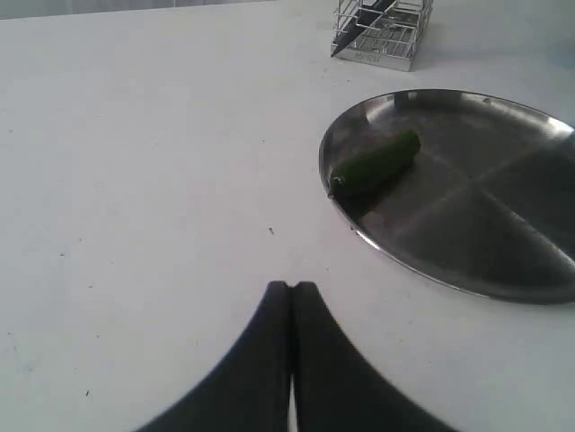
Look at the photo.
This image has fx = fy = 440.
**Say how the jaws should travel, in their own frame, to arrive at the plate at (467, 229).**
right: 13.1 centimetres, down: 6.6 centimetres and forward: 19.6 centimetres

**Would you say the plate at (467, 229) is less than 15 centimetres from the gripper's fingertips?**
no

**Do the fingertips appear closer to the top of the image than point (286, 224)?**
no

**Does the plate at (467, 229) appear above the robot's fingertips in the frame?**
yes

